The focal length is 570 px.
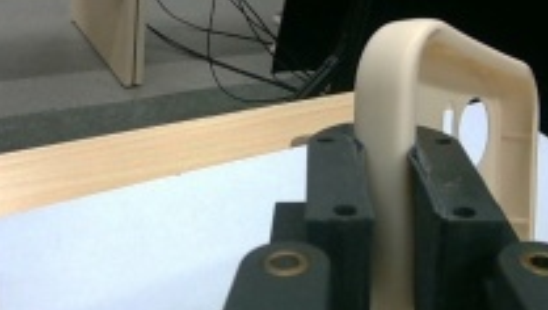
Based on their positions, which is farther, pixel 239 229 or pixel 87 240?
pixel 239 229

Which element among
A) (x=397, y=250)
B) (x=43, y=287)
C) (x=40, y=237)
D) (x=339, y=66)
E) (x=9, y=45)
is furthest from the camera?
(x=9, y=45)

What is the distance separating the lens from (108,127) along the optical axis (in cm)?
164.9

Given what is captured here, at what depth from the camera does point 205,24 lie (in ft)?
7.302

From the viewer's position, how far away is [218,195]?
1.443ft

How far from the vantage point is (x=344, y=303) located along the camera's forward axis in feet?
0.260

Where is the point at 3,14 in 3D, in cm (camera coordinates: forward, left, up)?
(212.0, 95.9, 50.5)

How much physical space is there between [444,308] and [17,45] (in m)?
2.092

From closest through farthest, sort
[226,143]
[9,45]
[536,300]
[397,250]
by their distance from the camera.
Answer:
1. [536,300]
2. [397,250]
3. [226,143]
4. [9,45]

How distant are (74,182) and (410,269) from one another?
1.324 feet

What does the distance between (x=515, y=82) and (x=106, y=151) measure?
376 millimetres

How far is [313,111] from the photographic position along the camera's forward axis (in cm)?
60.7

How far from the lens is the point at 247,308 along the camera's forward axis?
0.062m

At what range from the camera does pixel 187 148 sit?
1.703 feet

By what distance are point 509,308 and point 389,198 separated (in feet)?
0.120

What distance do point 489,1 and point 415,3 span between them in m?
0.215

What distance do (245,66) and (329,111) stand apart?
1.473 metres

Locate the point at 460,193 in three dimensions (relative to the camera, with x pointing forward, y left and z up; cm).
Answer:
(8.2, -2.8, -0.6)

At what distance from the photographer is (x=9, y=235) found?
0.376 metres

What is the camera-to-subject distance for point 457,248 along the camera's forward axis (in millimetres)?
75

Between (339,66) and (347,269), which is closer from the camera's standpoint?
(347,269)

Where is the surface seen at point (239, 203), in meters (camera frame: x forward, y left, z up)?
(0.435, 0.024, -0.036)

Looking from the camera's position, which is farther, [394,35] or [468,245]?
[394,35]
